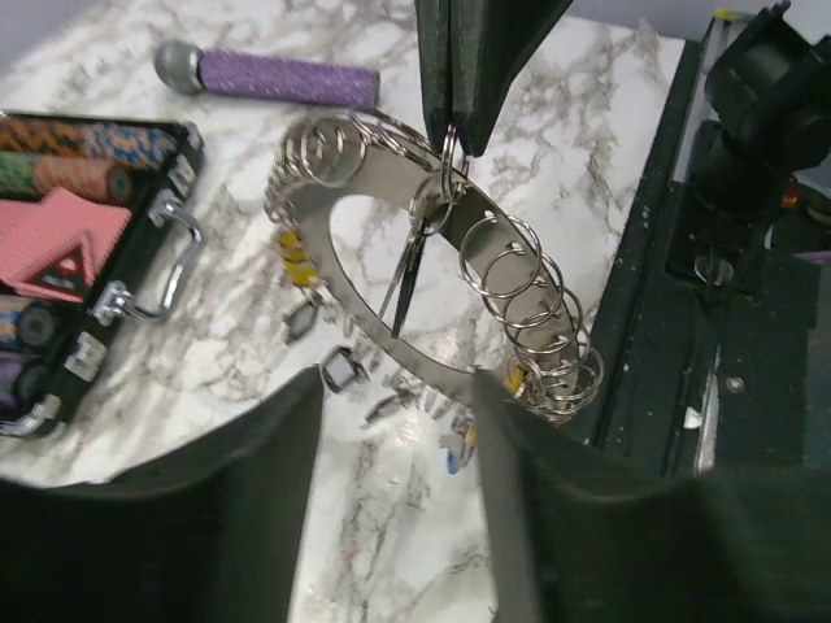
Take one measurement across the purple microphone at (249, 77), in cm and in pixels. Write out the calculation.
Actual size ≈ 23.5 cm
Endpoints: (154, 63), (376, 96)
Apparent size = √((376 - 154)² + (96 - 63)²) = 224 px
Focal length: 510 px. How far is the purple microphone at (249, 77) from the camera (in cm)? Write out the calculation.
Distance = focal length × actual size / apparent size = 510 × 23.5 / 224 = 53.5 cm
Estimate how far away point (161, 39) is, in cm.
61.1
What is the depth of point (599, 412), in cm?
35.7
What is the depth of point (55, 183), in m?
0.428
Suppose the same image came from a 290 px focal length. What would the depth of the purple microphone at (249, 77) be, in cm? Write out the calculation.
Distance = focal length × actual size / apparent size = 290 × 23.5 / 224 = 30.4 cm
